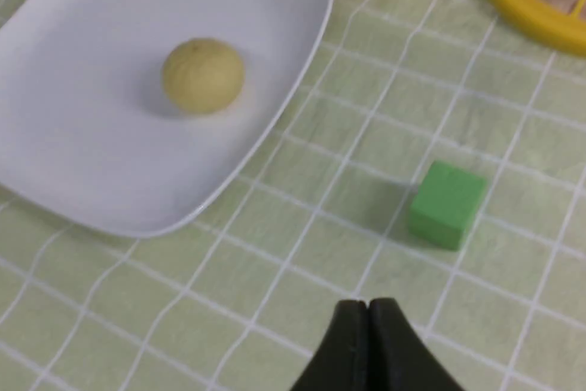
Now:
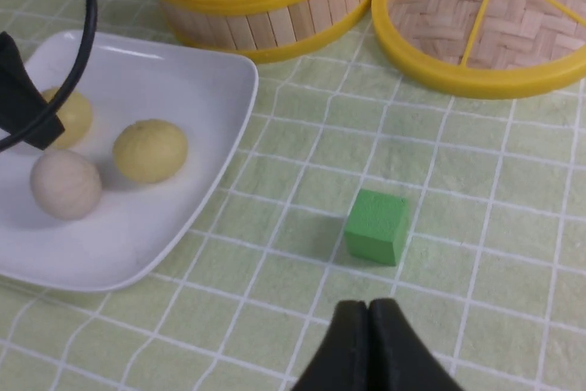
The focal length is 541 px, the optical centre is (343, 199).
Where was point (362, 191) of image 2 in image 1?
[434, 161]
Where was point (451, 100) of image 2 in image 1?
[552, 56]
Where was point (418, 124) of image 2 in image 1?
[505, 82]
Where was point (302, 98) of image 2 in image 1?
[373, 31]
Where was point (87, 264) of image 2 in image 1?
[124, 197]
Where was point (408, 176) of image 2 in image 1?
[487, 145]
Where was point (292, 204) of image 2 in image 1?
[351, 160]
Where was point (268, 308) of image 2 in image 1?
[313, 277]
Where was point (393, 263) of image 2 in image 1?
[455, 248]
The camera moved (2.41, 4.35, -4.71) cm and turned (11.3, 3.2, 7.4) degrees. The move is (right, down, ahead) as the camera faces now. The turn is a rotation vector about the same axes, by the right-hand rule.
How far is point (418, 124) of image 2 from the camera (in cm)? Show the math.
Match in image 1: (505, 82)
Lens distortion: small
With the camera's turn undone = (505, 82) rotated by (-11.3, -3.2, -7.4) degrees = (460, 174)
Disparity in y = 174 - 124 = 50 px
Pixels from centre = 174 - 199 = -25 px
Depth = (focal length * move down - pixels from centre * move ahead) / disparity = (541 * 4.35 - (-25) * (-4.71)) / 50 = (2353.35 - 117.75) / 50 = 2235.6 / 50 = 44.7 cm
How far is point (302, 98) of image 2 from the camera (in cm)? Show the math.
Match in image 1: (373, 31)
Lens distortion: small
With the camera's turn undone = (373, 31) rotated by (-11.3, -3.2, -7.4) degrees = (328, 142)
Disparity in y = 142 - 98 = 44 px
Pixels from centre = 142 - 199 = -57 px
Depth = (focal length * move down - pixels from centre * move ahead) / disparity = (541 * 4.35 - (-57) * (-4.71)) / 44 = (2353.35 - 268.47) / 44 = 2084.88 / 44 = 47.4 cm
